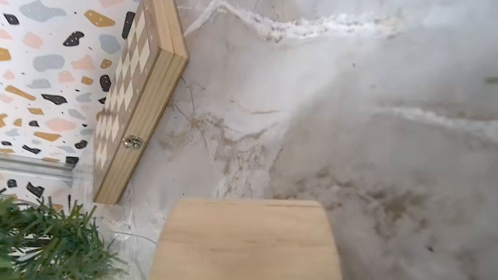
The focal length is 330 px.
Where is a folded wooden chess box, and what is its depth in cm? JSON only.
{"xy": [140, 94], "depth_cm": 33.1}
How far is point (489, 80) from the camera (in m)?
0.11
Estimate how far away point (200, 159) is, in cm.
26.9
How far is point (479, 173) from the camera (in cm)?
10.8
